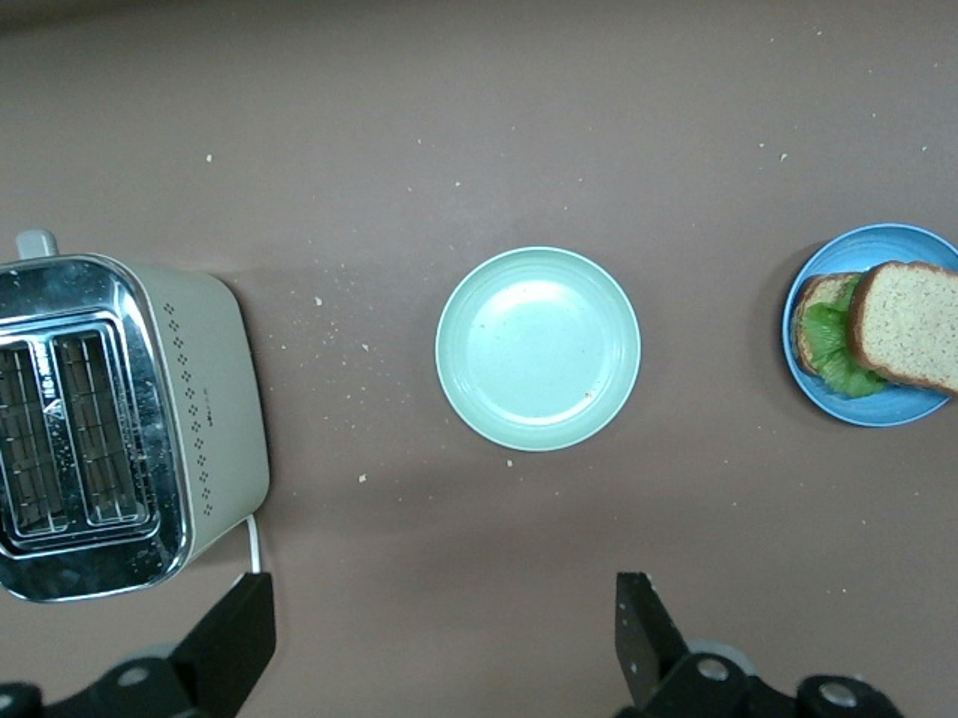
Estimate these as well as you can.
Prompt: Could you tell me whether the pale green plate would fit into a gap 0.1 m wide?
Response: no

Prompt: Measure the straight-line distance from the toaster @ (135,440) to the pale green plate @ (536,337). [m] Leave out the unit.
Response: 0.353

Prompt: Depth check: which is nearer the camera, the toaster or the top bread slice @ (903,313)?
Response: toaster

